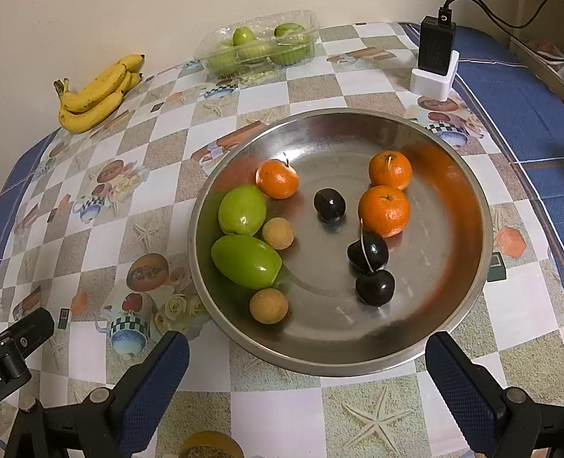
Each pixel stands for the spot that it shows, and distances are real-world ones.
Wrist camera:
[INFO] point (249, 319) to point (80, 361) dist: 202 mm.
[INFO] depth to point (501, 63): 326 mm.
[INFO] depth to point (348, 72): 355 mm.
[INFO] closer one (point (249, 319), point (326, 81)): Point (249, 319).
